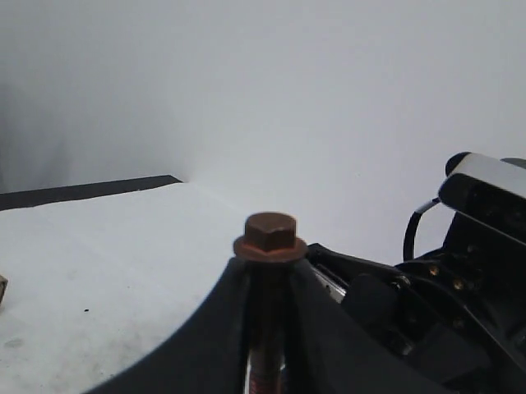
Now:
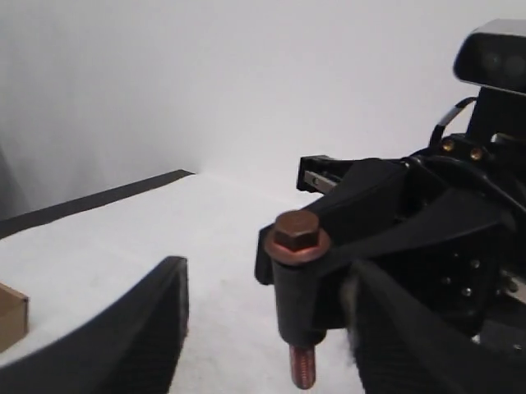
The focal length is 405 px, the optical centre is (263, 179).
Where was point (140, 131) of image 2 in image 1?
[135, 130]
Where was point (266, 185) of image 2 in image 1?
[250, 208]
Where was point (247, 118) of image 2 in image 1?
[245, 140]
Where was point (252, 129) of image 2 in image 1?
[248, 151]
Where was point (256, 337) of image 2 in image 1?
hidden
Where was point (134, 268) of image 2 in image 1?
[112, 268]
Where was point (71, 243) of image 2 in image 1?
[52, 230]
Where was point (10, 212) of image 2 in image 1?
out of view
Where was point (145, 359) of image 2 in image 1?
on the gripper
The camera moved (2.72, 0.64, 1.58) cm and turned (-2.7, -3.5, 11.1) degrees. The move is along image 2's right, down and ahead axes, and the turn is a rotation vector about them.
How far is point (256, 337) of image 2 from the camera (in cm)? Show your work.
Match in image 1: hidden, so can't triangulate
Estimated depth: about 43.7 cm
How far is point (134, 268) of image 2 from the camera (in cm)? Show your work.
Match in image 1: (112, 268)
Lens distortion: small
With the camera's turn undone = (112, 268) rotated by (2.7, 3.5, -11.1) degrees = (158, 271)
Parallax in x = 158 - 134 = 24 px
Pixels from centre = 158 - 263 = -105 px
Depth = (focal length * move right - pixels from centre * move ahead) / parallax = (405 * 2.72 - (-105) * 1.58) / 24 = (1101.6 - (-165.9)) / 24 = 1267.5 / 24 = 52.8 cm
